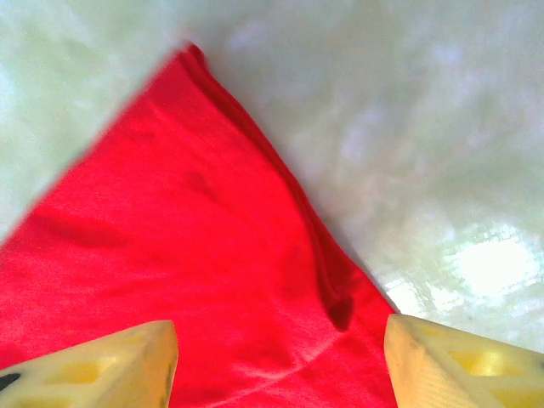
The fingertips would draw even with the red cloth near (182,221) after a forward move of 59 millimetres.
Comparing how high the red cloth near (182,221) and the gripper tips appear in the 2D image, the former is higher.
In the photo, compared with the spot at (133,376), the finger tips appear higher.
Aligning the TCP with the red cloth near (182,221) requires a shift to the left.
